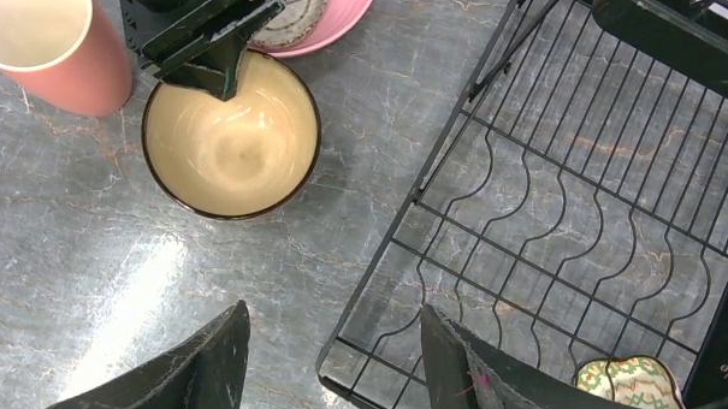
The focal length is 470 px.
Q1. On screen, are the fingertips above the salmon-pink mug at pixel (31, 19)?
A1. No.

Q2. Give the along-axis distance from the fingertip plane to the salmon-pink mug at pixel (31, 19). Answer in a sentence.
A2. In the pointing direction, the distance still to close between the jaws and the salmon-pink mug at pixel (31, 19) is 26.2 cm.

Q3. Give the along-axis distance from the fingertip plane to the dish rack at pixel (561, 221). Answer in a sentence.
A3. In the pointing direction, the distance still to close between the jaws and the dish rack at pixel (561, 221) is 20.3 cm.

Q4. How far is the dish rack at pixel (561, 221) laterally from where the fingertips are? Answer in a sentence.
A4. The side offset from the fingertips to the dish rack at pixel (561, 221) works out to 19.7 cm right.

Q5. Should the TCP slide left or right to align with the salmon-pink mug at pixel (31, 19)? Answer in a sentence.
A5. The salmon-pink mug at pixel (31, 19) lies to the gripper's left.

